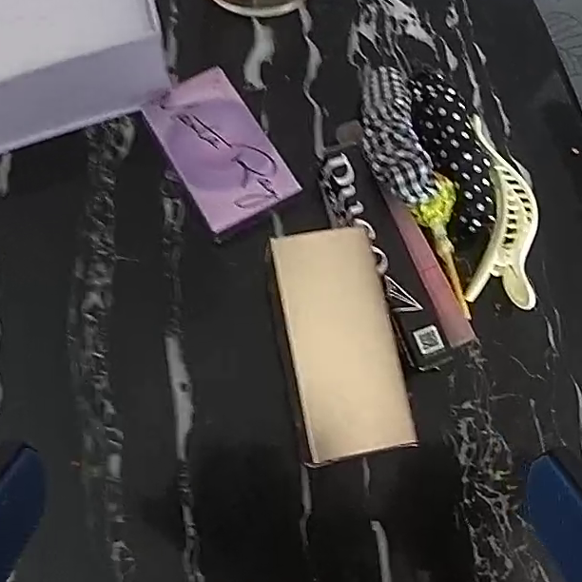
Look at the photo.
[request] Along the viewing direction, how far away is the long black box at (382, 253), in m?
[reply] 0.272
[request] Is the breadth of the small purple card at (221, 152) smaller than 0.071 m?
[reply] Yes.
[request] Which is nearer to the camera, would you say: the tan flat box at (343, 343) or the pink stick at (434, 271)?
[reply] tan flat box
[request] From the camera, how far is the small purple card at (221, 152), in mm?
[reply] 295
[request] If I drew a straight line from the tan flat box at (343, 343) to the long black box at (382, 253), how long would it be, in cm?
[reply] 5.3
